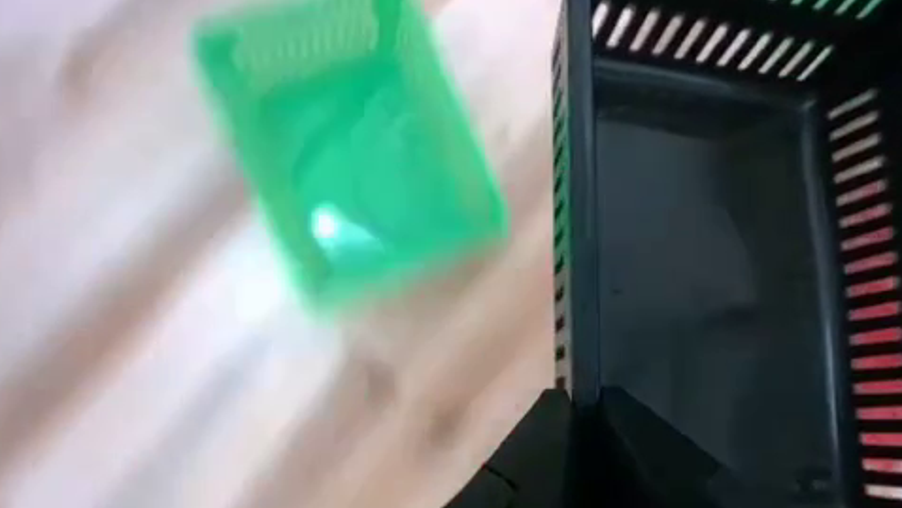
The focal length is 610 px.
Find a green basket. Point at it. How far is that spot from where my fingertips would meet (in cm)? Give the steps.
Where the fingertips would meet: at (577, 420), depth ≈ 11.0 cm
Green basket: at (361, 157), depth ≈ 36.6 cm
Forward = object depth - fingertip depth = 36.6 - 11.0 = 25.6 cm
Right of the fingertips ≈ -10.6 cm
Down from the fingertips ≈ -11.2 cm
Total distance = √(forward² + right² + down²) = √(25.6² + (-10.6)² + (-11.2)²) = 29.9 cm
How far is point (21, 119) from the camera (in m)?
0.341
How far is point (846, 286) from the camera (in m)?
0.184
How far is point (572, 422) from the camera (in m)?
0.091
